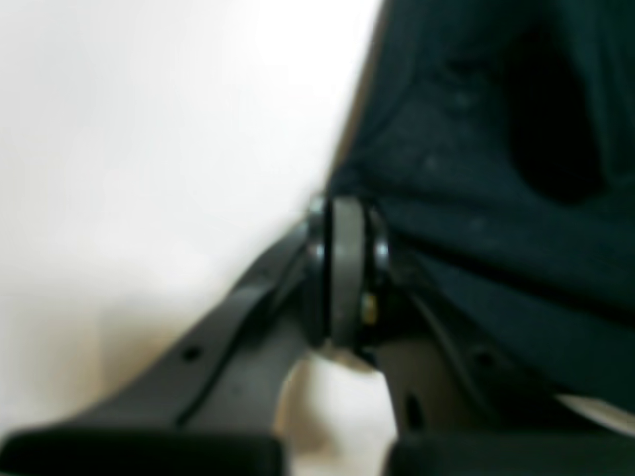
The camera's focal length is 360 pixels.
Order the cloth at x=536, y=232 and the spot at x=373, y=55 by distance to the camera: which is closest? the spot at x=373, y=55
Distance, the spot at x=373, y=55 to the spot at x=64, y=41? 4 in
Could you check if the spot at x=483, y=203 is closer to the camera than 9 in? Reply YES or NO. YES
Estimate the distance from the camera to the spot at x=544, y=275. 6 in
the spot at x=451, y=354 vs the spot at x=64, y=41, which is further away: the spot at x=64, y=41
